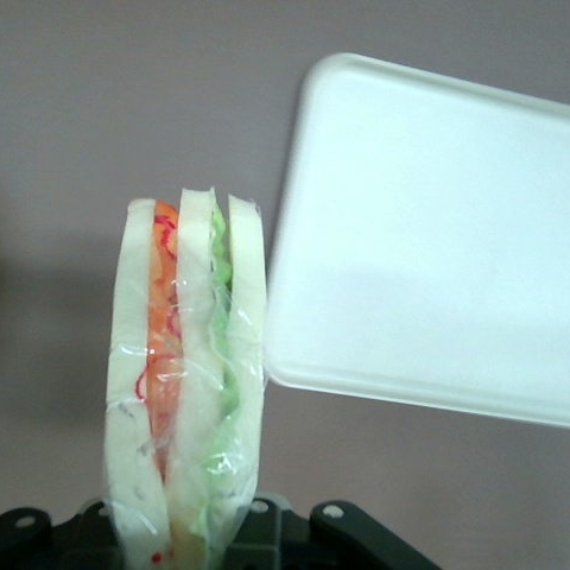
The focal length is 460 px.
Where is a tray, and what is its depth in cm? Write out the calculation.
Location: (441, 238)
Edge pixels: (441, 407), (489, 88)
Size in the image = sqrt((489 - 441)**2 + (407 - 88)**2) = 323 px
Actual size ~ 27.2 cm
Depth = focal length * actual size / size in the image = 460 * 27.2 / 323 = 38.7 cm
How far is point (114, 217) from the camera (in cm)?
35.9
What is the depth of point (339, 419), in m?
0.405
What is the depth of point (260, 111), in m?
0.357
